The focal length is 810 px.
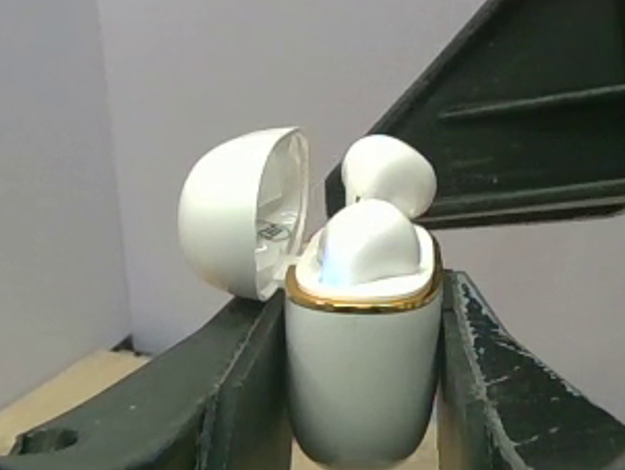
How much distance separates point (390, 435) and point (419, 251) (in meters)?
0.03

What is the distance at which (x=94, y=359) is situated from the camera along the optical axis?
2.950 ft

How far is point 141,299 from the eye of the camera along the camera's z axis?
95.3 centimetres

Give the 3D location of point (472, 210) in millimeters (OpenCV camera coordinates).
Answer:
(37, -6, 185)

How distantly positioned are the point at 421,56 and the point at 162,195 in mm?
340

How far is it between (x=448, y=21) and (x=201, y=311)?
0.43 meters

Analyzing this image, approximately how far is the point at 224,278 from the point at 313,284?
0.040ft

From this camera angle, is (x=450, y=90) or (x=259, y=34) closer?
(x=450, y=90)

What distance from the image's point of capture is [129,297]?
3.151ft

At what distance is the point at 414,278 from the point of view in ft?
0.37

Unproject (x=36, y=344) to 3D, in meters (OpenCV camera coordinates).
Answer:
(-0.270, 0.106, 0.848)

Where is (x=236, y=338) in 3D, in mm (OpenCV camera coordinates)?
(-10, 13, 109)

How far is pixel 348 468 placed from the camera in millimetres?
118

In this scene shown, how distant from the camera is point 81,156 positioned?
2.812 feet

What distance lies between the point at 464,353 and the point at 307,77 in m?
0.67

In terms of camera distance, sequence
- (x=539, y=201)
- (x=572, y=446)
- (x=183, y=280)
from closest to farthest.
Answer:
(x=572, y=446) < (x=539, y=201) < (x=183, y=280)

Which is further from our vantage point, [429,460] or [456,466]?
[429,460]

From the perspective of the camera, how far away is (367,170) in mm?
145

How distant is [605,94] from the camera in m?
0.17

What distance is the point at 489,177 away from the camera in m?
0.18

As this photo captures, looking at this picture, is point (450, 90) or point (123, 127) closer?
point (450, 90)

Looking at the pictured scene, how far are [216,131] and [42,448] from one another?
760mm

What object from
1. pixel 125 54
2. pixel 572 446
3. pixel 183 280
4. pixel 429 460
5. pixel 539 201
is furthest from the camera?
pixel 183 280
